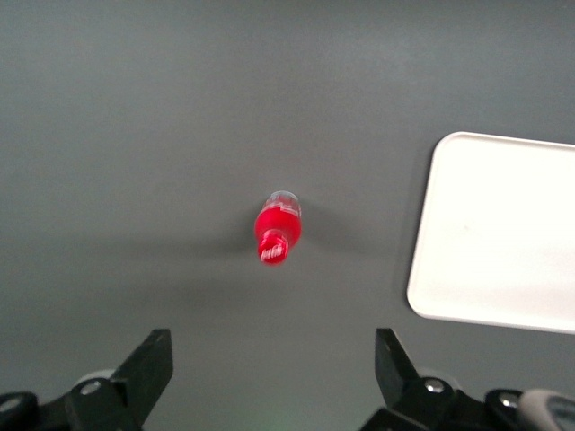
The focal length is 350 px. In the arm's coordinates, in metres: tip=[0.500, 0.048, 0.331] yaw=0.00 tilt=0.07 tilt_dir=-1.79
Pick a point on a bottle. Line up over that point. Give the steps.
Bottle: pixel (278, 222)
Going straight down, the gripper lands at: (283, 247)
Error right in the picture ≈ -0.005 m
Error up in the picture ≈ 0.014 m
Picture right, in the arm's axes = (cos(yaw), sin(yaw)) = (cos(0.00), sin(0.00)) = (1.000, 0.000)
Picture up, in the arm's axes = (-sin(yaw), cos(yaw)) = (0.000, 1.000)
Move = error right × picture right + error up × picture up = -0.005 × (1.000, 0.000) + 0.014 × (0.000, 1.000) = (-0.005, 0.014) m
Target = tip + move = (0.500, 0.048) + (-0.005, 0.014) = (0.495, 0.062) m
Length of the move = √((-0.005)² + 0.014²) = 0.015 m
Lined up before the move (within 0.02 m)? 0.015 < 0.02, so yes
